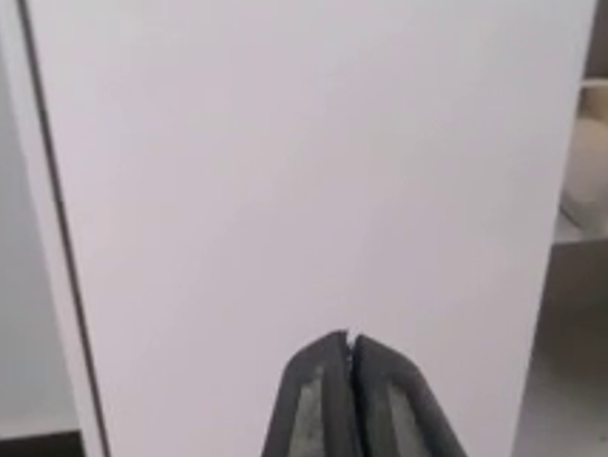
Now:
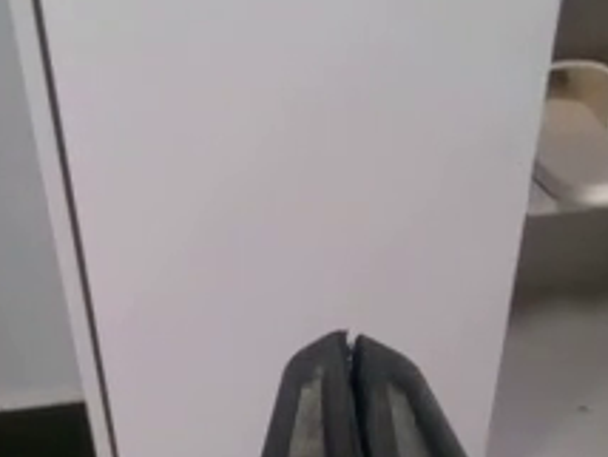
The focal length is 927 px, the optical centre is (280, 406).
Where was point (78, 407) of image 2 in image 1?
[73, 435]
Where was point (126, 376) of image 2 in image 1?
[123, 403]
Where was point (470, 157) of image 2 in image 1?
[493, 187]
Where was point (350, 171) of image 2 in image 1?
[366, 202]
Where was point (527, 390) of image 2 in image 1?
[544, 419]
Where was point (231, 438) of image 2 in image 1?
out of view
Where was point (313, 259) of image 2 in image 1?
[326, 294]
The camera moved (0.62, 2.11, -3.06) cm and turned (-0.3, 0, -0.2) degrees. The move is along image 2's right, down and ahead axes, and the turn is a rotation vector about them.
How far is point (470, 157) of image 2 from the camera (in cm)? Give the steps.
Match in image 1: (493, 187)
Lens distortion: small
Corrected for the turn = (493, 187) rotated by (0.3, 0, 0.2) degrees = (494, 183)
Parallax in y = 183 - 157 = 26 px
Pixels from centre = 183 - 406 = -223 px
Depth = (focal length * move down - pixels from centre * move ahead) / parallax = (927 * 2.11 - (-223) * (-3.06)) / 26 = (1955.97 - 682.38) / 26 = 1273.59 / 26 = 49.0 cm
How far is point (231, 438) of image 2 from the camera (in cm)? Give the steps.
Match in image 1: out of view, so can't triangulate
Estimated depth: about 58.3 cm
